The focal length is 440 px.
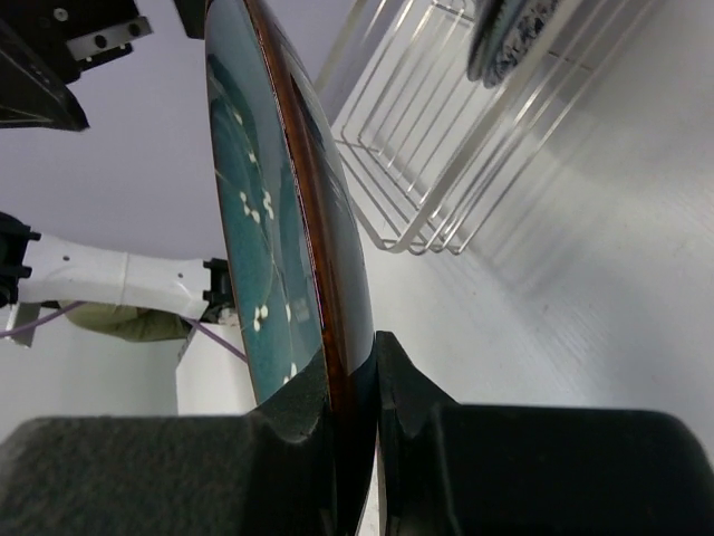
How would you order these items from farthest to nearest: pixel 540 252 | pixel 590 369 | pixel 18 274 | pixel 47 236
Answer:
pixel 47 236, pixel 18 274, pixel 540 252, pixel 590 369

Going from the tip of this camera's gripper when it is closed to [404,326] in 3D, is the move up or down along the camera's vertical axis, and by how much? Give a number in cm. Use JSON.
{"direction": "down", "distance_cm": 3.9}

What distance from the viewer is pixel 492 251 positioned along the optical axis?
0.422 meters

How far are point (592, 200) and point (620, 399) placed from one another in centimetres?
15.5

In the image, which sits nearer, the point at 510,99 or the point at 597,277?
the point at 510,99

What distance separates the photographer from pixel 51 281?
0.460 metres

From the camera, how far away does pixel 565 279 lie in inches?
14.10

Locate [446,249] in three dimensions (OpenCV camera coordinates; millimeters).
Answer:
(90, -23, 470)

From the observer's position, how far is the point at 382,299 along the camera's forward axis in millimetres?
541

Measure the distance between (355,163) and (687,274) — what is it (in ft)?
1.502

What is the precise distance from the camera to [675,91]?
1.048 feet

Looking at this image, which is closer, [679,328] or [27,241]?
[679,328]

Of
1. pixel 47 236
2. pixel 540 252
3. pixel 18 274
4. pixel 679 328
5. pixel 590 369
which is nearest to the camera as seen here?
pixel 679 328

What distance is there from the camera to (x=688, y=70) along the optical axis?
315 millimetres

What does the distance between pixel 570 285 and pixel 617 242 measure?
4.7 cm

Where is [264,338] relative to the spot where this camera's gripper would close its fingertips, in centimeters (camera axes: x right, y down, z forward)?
(-4.9, 1.2, 8.2)

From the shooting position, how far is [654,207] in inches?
12.41

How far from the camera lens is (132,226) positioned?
0.829 meters

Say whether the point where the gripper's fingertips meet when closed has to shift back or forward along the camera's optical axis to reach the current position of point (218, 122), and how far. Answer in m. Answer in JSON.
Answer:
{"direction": "forward", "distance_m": 0.067}

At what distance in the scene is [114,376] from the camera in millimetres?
2059

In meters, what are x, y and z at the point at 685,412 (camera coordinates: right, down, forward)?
(0.205, 0.090, 0.276)

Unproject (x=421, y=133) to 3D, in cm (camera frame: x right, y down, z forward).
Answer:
(7.3, -17.0, 54.3)

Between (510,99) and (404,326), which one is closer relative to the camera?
(510,99)

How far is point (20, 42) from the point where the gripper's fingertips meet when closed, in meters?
0.191

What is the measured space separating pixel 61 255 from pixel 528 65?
48.9cm

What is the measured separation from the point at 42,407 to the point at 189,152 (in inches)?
67.69

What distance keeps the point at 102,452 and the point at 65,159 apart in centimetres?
84.5
